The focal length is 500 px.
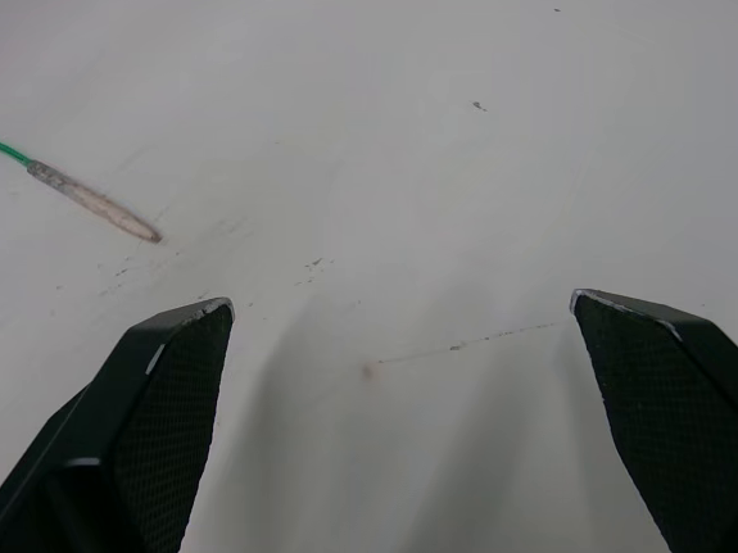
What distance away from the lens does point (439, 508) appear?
111mm

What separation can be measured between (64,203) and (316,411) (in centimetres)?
10.9

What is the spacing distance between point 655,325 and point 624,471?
0.166ft

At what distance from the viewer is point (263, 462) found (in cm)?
11.8

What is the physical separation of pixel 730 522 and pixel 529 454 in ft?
0.180

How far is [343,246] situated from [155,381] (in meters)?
0.086

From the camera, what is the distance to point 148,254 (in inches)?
5.84

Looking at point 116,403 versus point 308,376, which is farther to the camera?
point 308,376

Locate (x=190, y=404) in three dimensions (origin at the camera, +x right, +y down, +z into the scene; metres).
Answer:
(-0.028, 0.020, 0.077)

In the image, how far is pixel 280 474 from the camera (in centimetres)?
11.6

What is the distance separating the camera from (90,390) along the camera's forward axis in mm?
61

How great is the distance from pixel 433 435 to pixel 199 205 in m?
0.097

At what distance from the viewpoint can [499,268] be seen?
0.464ft

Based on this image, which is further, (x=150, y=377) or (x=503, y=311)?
(x=503, y=311)

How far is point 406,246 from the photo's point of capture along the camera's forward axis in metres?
0.146

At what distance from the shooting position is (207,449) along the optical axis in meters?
0.088

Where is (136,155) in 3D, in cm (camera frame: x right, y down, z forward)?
(-7.8, -4.1, 16.6)

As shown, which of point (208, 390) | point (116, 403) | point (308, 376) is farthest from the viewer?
point (308, 376)

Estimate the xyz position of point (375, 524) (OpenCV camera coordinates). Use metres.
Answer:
(0.001, 0.054, 0.109)

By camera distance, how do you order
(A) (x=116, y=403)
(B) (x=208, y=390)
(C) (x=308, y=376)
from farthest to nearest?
(C) (x=308, y=376) > (B) (x=208, y=390) > (A) (x=116, y=403)

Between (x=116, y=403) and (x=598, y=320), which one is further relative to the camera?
(x=598, y=320)

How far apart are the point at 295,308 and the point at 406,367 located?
0.034m

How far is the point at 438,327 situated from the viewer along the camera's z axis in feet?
0.437
